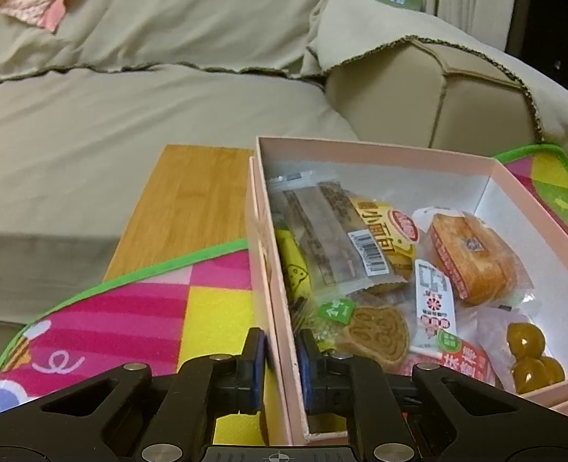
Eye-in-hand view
Would you say the point at (147, 48) lies more than 1000 mm from where the camera is? Yes or no?
=> no
Guess how far the beige sofa located at (66, 108) is from the lens. Roughly is fine. Answer in a sentence.
=> That's 592 mm.
camera to the point at (513, 268) distance pls
Roughly is fine. Tell me briefly.
=> Approximately 230 mm.
i need the depth for the orange cake located at (470, 260)
Roughly is fine. Answer in a sentence.
=> That's 226 mm.
The yellow bread pack located at (386, 234) vs the point at (353, 28), which is nearer the lens? Answer in a sentence.
=> The yellow bread pack located at (386, 234) is the nearer one.
What depth would a depth sensor at the camera report for the red-and-white packet located at (433, 302)? Roughly is fine. Tell me briefly.
=> Around 205 mm.
Depth estimate for the heart-shaped biscuit located at (375, 334), please. Roughly is fine. Answer in a sentence.
=> I'd estimate 169 mm.
